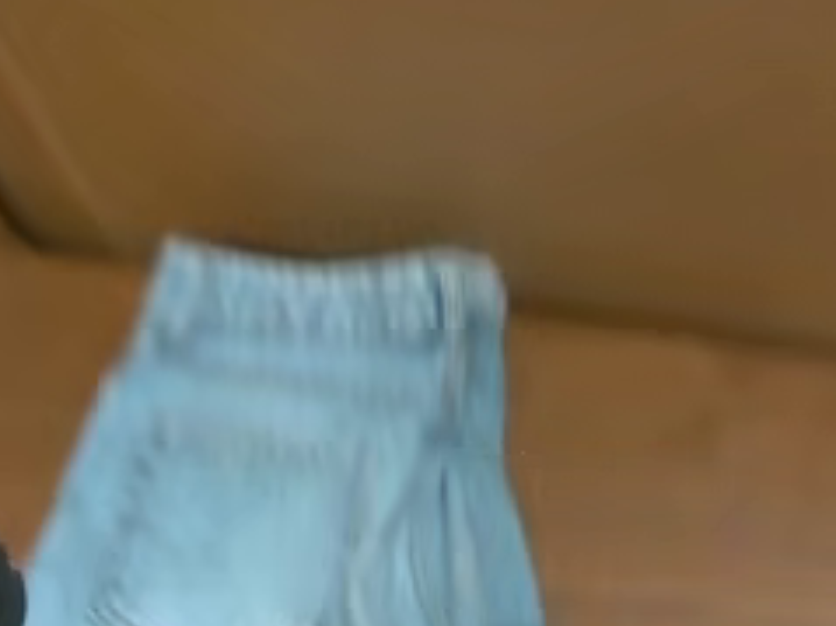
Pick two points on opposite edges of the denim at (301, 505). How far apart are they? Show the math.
True size: about 23.2 cm
Endpoints: (61, 496), (515, 514)
Apparent size = sqrt((515 - 61)^2 + (514 - 496)^2) = 454 px
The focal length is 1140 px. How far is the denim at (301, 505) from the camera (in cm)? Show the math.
Depth = focal length * true size / apparent size = 1140 * 23.2 / 454 = 58.3 cm
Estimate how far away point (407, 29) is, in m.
0.532
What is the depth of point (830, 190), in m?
0.562
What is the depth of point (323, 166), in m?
0.630
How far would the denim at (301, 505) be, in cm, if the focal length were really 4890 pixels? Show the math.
Depth = focal length * true size / apparent size = 4890 * 23.2 / 454 = 249.9 cm
